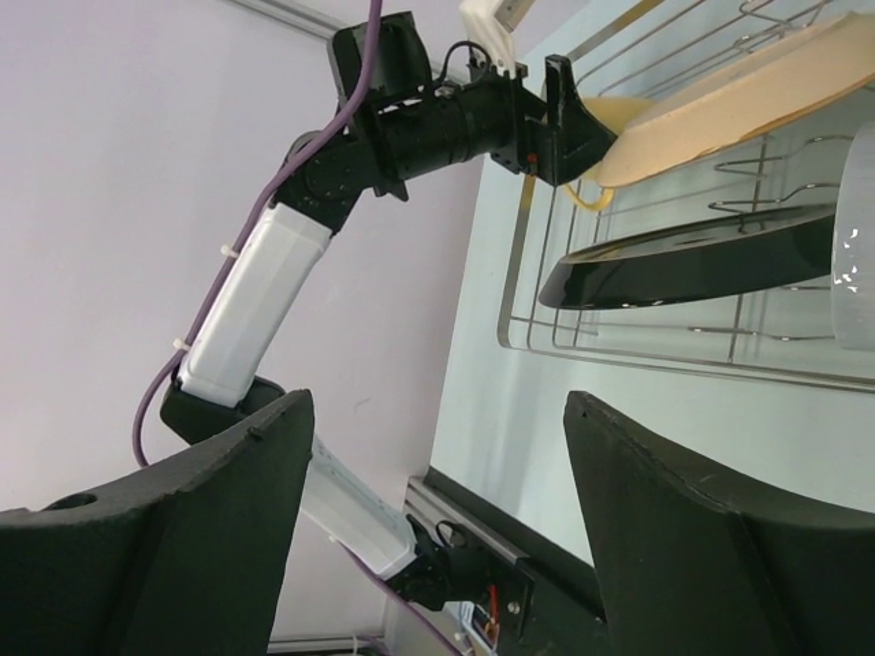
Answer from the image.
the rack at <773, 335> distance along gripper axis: 0.169 m
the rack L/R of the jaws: right
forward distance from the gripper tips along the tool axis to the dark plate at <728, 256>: 0.112 m
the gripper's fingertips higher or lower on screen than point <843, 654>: higher
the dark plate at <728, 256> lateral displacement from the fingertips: 0.141 m right
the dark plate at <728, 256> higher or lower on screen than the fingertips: higher
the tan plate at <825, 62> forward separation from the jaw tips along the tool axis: 0.191 m
